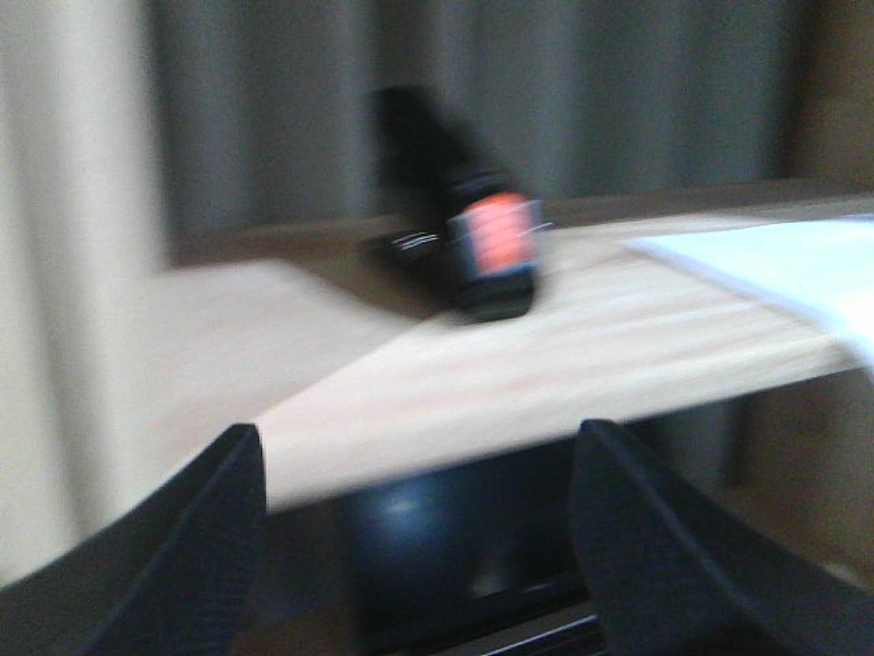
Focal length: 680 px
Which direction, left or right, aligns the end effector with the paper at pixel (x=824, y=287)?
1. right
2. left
1. right
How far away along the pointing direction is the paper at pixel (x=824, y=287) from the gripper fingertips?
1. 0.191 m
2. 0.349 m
1. 0.191 m
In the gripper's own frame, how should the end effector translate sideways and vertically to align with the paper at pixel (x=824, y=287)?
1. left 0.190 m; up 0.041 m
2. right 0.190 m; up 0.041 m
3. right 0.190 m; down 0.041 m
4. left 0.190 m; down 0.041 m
3. right 0.190 m; down 0.041 m
